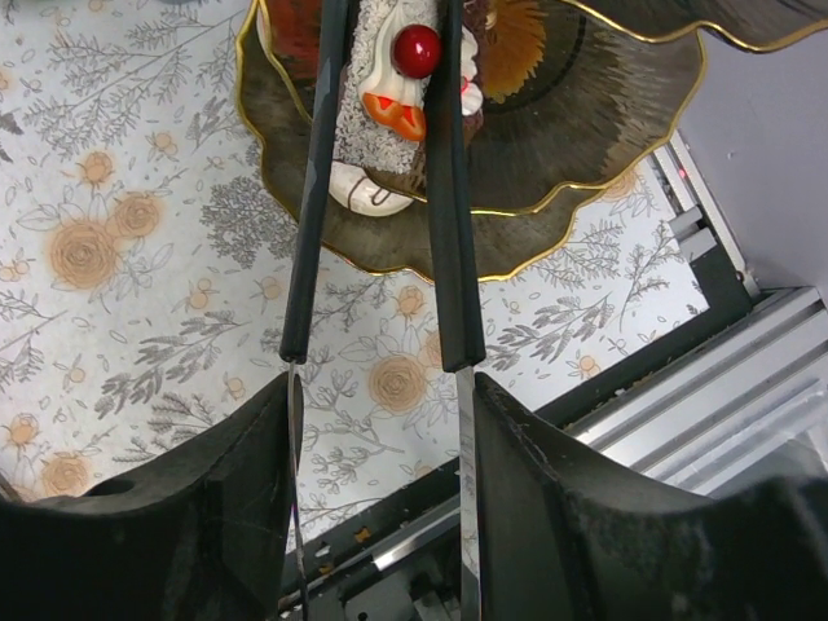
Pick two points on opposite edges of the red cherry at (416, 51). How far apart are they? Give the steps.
Physical size ≈ 1.3 cm
Endpoints: (392, 51), (441, 51)
Size in the image = 441 - 392 = 49 px
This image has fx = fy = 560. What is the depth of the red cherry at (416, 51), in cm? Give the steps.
Depth = focal length · physical size / size in the image = 560 · 1.3 / 49 = 14.9 cm
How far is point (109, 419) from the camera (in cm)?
35.6
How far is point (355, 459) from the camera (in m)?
0.375
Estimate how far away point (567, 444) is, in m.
0.095
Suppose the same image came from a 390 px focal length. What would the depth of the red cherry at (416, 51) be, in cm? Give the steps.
Depth = focal length · physical size / size in the image = 390 · 1.3 / 49 = 10.3 cm
